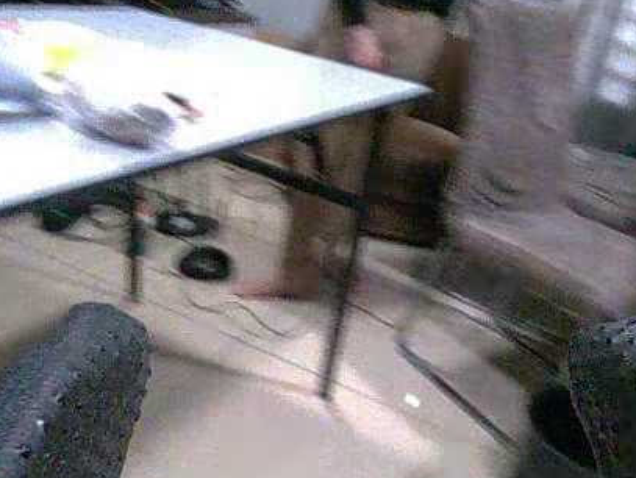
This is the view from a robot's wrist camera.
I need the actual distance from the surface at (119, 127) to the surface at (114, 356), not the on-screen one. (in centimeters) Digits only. 51.9
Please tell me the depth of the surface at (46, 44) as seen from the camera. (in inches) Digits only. 25.9
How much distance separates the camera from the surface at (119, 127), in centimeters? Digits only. 57.1
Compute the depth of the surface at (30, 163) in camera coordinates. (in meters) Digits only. 0.507
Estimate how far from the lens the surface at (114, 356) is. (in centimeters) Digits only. 8.7
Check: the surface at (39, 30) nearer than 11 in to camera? No
